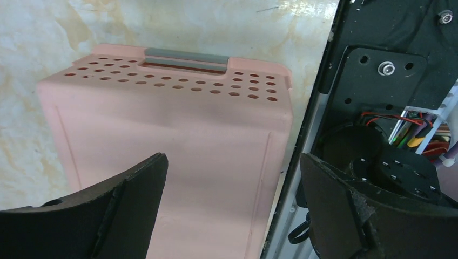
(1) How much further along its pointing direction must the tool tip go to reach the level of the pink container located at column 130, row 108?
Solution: 1.5 inches.
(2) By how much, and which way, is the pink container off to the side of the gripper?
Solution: Left: 2.9 inches.
